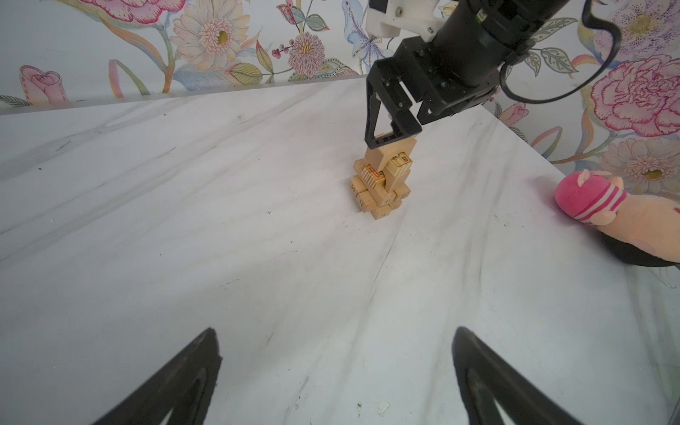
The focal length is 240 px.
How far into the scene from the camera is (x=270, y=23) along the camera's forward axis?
1.540 feet

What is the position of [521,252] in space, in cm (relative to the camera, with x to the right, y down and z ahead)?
(29.0, 6.9, 37.4)

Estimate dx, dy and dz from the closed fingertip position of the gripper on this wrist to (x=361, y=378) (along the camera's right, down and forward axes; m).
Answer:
(0.026, 0.114, 0.149)

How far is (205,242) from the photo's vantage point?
292mm

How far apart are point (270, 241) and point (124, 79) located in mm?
395

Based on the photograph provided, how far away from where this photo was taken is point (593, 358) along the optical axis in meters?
0.300

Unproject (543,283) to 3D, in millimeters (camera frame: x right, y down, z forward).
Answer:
(303, 107, 350)

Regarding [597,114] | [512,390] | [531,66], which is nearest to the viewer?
[512,390]

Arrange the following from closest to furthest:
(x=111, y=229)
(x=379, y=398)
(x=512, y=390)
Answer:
1. (x=512, y=390)
2. (x=379, y=398)
3. (x=111, y=229)

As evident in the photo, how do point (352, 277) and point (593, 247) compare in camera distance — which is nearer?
point (352, 277)

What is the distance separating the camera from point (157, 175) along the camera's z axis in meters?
0.332

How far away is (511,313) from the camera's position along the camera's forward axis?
31.3 centimetres

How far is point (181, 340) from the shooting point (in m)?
0.233

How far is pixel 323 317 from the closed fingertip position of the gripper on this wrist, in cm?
18.7

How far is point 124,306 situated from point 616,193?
696 mm

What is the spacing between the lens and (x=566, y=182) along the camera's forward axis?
0.428 m

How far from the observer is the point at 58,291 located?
0.236 metres

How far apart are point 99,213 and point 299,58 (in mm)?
459

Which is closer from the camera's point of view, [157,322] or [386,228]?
[157,322]

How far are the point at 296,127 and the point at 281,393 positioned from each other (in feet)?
1.220

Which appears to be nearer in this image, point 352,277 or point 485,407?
point 485,407

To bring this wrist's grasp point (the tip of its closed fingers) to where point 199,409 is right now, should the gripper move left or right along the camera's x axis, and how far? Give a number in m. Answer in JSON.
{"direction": "left", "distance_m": 0.046}

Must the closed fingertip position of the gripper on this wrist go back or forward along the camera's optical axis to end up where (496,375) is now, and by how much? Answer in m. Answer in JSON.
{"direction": "back", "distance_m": 0.024}

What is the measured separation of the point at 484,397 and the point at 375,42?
2.317 ft

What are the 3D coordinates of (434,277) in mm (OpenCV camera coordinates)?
(132, 90, 323)

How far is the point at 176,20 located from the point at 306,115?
0.254m

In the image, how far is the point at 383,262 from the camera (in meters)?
0.321
